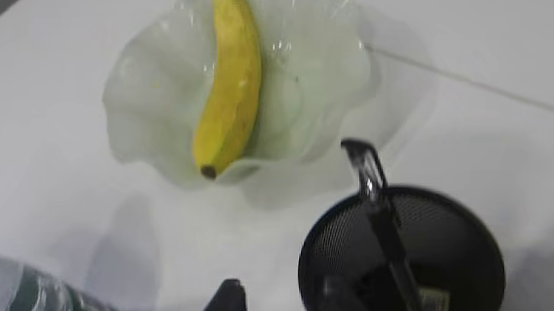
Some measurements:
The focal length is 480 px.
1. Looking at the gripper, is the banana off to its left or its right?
left
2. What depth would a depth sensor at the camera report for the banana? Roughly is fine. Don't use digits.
thirty-six centimetres
